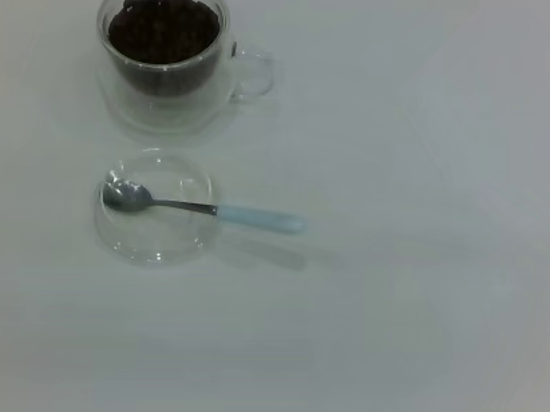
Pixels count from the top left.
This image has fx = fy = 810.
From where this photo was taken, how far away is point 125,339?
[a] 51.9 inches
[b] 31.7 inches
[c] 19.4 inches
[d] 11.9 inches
[c]
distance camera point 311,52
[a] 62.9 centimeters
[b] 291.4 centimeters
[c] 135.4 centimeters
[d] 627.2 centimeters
[a]
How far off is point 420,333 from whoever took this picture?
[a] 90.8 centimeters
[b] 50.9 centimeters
[b]
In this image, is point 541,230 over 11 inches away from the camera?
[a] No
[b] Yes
[b]
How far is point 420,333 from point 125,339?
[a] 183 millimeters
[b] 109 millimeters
[a]
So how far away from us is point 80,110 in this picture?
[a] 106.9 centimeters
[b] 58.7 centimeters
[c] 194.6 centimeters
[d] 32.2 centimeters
[b]
